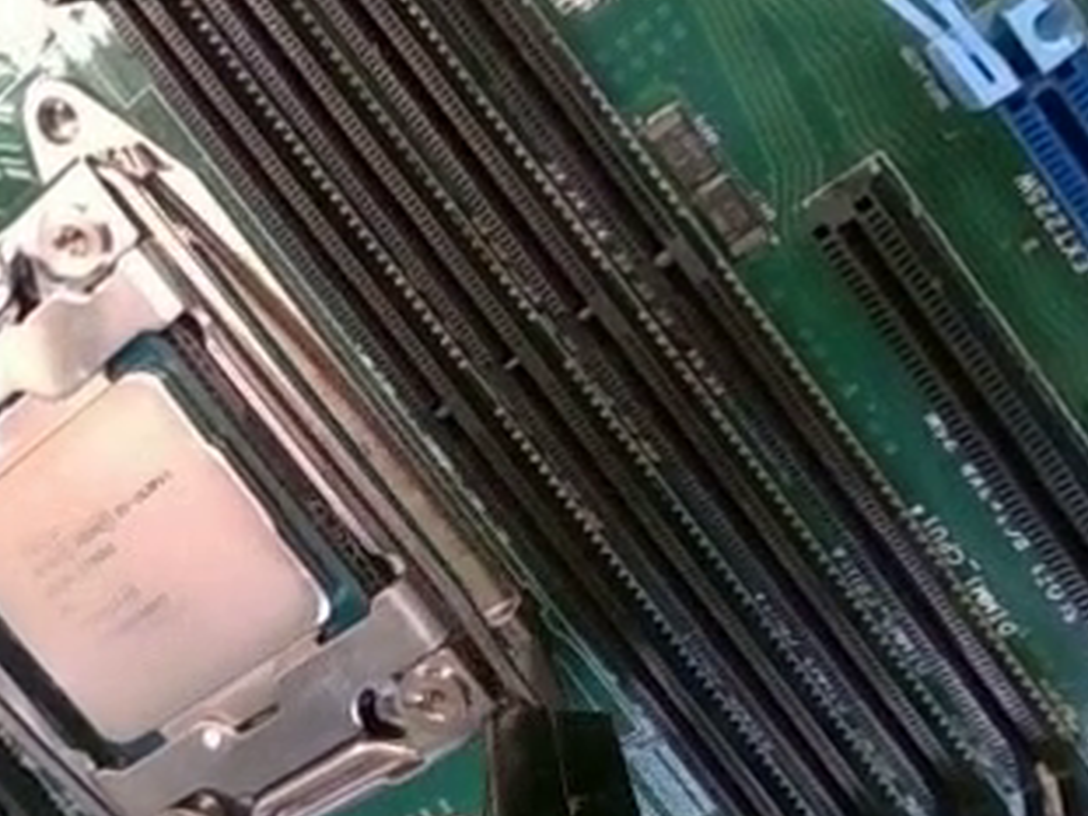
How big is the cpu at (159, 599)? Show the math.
Real span ≈ 3.9 cm
Edges: (35, 443), (227, 684)
Apparent span = √((227 - 35)² + (684 - 443)²) = 308 px
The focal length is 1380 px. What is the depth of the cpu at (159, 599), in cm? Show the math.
Depth = focal length × real span / apparent span = 1380 × 3.9 / 308 = 17.5 cm
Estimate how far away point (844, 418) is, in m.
0.148
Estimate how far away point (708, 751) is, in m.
0.162
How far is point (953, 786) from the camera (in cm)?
15.4
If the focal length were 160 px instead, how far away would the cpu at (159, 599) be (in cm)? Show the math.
Depth = focal length × real span / apparent span = 160 × 3.9 / 308 = 2.0 cm
